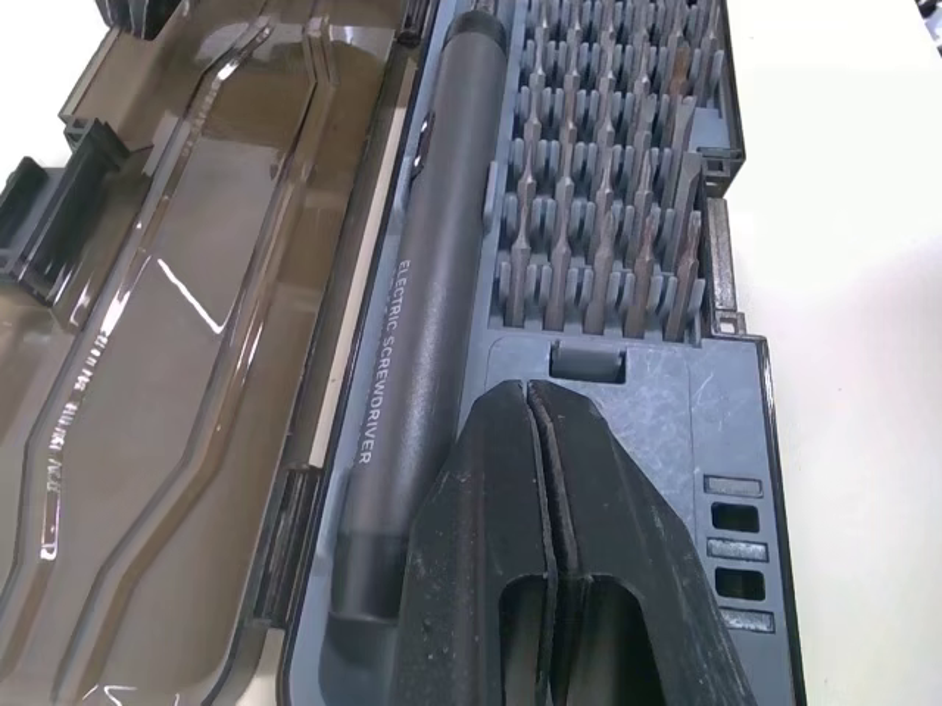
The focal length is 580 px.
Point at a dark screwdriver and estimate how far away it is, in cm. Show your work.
Position in the image: (427, 294)
Opposite edges: (380, 352), (465, 371)
Apparent size = sqrt((465 - 380)^2 + (371 - 352)^2) = 87 px
True size: about 1.6 cm
Distance from the camera = focal length * true size / apparent size = 580 * 1.6 / 87 = 10.7 cm
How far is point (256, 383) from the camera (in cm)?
12.9
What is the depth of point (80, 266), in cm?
14.6
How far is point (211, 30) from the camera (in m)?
0.182
